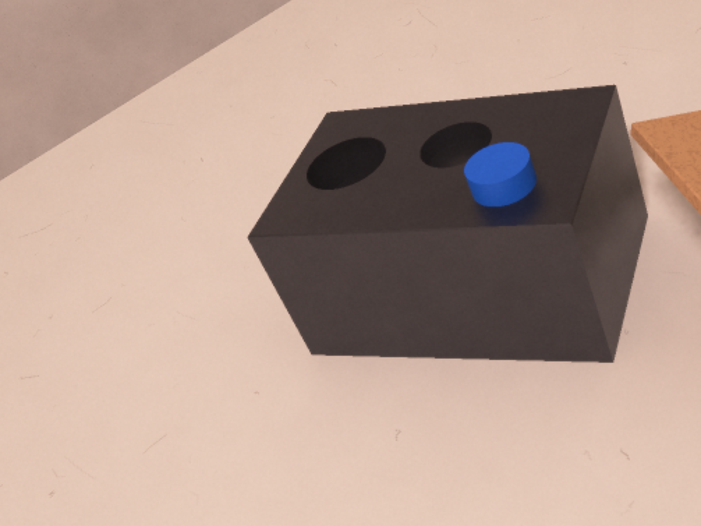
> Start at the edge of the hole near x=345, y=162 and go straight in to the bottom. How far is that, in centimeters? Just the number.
1.5
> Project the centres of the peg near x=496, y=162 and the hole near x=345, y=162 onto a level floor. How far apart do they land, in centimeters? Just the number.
6.5
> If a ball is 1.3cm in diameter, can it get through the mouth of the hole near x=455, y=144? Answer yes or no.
yes
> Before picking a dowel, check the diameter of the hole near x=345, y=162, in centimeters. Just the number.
2.9
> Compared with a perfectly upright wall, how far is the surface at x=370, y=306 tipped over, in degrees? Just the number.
0
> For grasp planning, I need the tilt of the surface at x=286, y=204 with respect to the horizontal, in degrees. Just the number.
0
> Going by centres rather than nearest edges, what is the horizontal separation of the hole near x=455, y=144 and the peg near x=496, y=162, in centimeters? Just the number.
3.3
